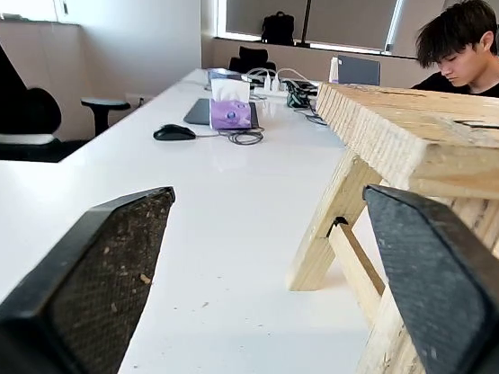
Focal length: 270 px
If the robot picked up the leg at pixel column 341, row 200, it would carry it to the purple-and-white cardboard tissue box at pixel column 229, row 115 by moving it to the left in the frame.
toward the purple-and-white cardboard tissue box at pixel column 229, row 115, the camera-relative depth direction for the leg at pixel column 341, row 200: farther
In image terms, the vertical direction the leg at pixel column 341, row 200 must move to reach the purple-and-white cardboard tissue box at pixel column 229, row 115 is up.
